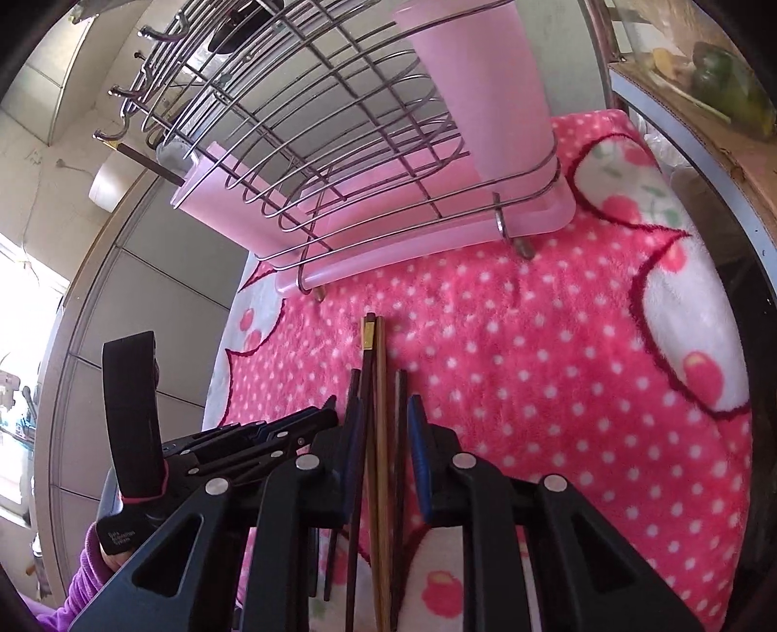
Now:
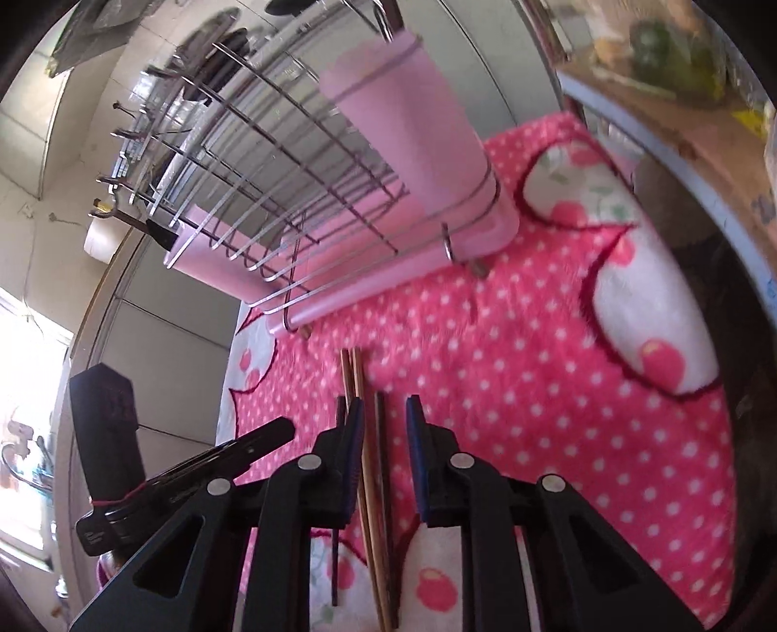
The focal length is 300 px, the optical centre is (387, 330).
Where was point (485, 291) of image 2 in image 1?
[530, 275]
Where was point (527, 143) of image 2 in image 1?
[579, 132]
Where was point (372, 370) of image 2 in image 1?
[395, 345]
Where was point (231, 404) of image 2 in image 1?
[227, 366]
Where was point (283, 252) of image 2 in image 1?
[303, 205]
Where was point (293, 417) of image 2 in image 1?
[296, 388]
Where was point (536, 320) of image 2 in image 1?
[584, 313]
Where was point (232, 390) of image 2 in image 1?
[228, 351]
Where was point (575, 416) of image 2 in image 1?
[616, 421]
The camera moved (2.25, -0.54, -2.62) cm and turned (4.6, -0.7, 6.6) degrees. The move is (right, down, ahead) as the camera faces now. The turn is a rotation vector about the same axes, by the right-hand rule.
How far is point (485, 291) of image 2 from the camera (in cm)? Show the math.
In image 1: (530, 275)
Lens distortion: too large to triangulate
Estimated depth ~ 21.3 cm
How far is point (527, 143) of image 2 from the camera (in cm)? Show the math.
In image 1: (579, 132)
Lens distortion: too large to triangulate
Estimated depth ~ 22.8 cm
